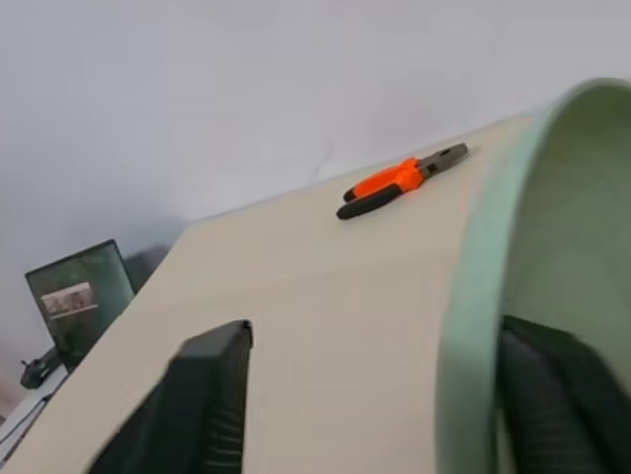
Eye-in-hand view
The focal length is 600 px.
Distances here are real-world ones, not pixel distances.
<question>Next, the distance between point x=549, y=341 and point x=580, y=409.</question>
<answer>1.6 centimeters</answer>
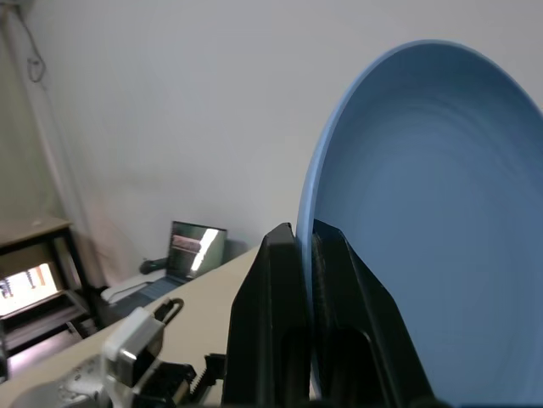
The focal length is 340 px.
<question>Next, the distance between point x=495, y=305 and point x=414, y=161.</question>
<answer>7.9 centimeters</answer>
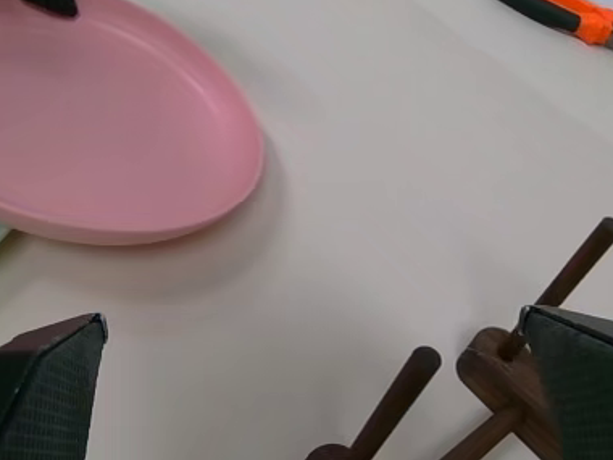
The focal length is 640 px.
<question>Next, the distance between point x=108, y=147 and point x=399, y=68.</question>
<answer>22.3 centimeters</answer>
